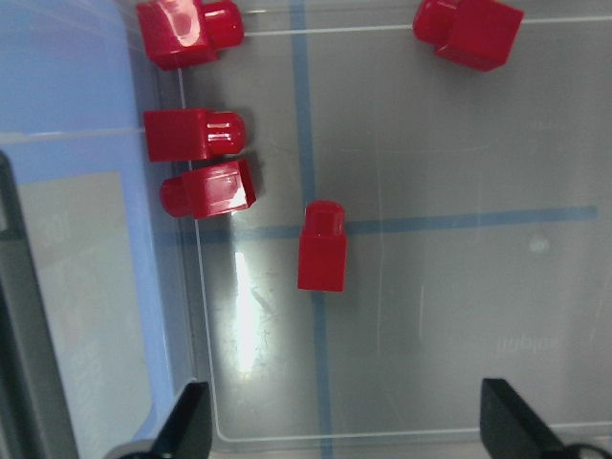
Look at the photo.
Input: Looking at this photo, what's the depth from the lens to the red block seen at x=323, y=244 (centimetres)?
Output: 28.3 cm
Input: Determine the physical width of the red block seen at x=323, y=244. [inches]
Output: 1.2 in
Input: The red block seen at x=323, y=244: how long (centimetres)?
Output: 5.8 cm
